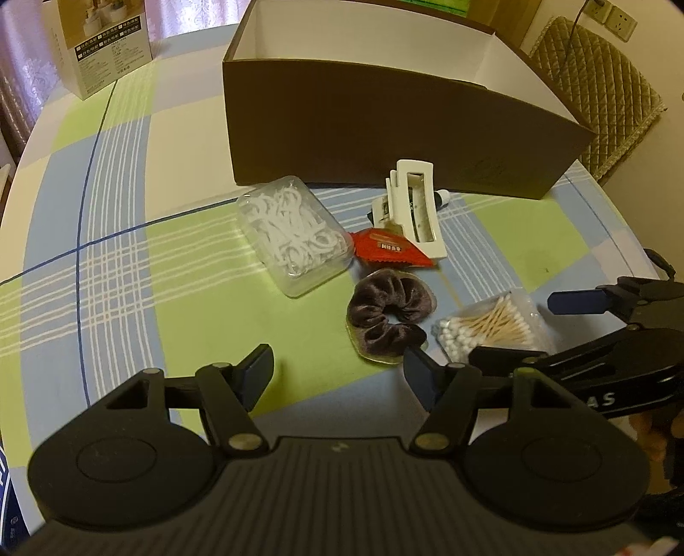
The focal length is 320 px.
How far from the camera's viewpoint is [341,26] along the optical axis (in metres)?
0.324

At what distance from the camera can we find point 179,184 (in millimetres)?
259

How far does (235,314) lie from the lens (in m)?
0.213

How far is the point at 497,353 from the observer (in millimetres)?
148

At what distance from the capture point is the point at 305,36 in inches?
13.15

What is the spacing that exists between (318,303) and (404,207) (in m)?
0.091

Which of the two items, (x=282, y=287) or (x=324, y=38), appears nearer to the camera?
(x=282, y=287)

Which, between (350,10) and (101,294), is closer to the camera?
(101,294)

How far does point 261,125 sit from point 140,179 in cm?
14.4

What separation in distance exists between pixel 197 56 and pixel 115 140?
0.219 metres

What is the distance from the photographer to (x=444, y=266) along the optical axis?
255 millimetres

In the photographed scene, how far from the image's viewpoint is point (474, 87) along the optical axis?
18.3 cm

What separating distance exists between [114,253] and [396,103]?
0.251 meters

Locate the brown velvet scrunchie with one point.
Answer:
(387, 319)

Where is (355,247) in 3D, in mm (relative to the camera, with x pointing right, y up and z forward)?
(12, 20, 194)

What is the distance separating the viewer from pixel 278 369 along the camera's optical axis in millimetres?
200

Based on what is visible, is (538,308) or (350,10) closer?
(538,308)

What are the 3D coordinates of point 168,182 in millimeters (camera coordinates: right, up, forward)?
(-157, 91, 258)
